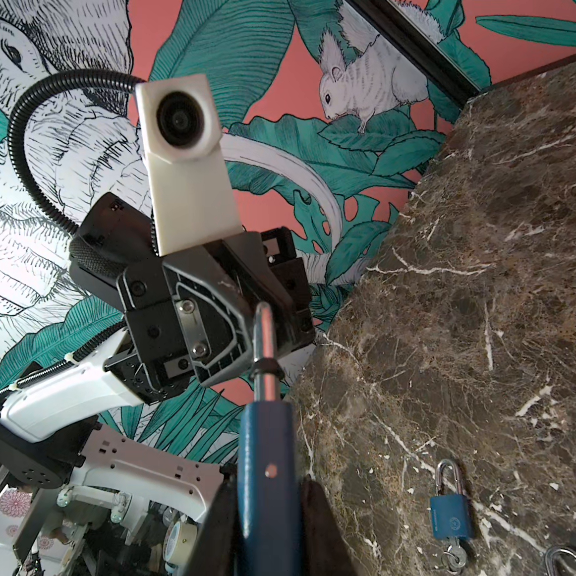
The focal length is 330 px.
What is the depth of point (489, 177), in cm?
49.8
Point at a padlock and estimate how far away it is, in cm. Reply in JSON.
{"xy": [452, 523], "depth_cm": 31.8}
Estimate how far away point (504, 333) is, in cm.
37.0
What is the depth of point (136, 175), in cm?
63.7
